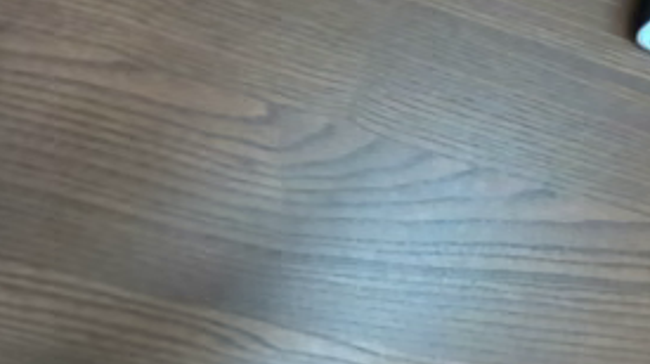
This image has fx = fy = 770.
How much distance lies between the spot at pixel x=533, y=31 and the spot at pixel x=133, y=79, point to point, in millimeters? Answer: roughly 246 millimeters
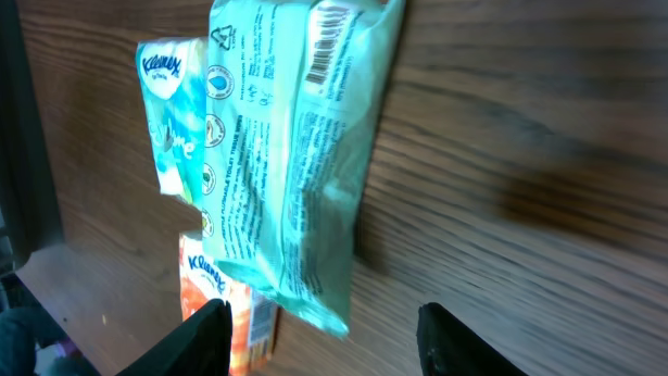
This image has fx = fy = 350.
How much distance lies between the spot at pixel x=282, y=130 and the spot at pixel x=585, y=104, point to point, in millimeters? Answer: roughly 90 millimeters
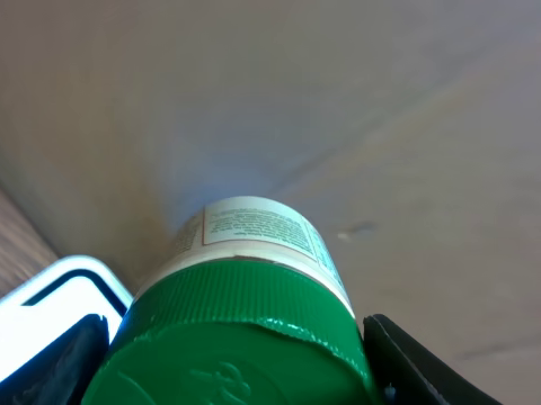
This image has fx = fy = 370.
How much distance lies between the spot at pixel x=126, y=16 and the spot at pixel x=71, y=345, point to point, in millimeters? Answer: roughly 190 millimeters
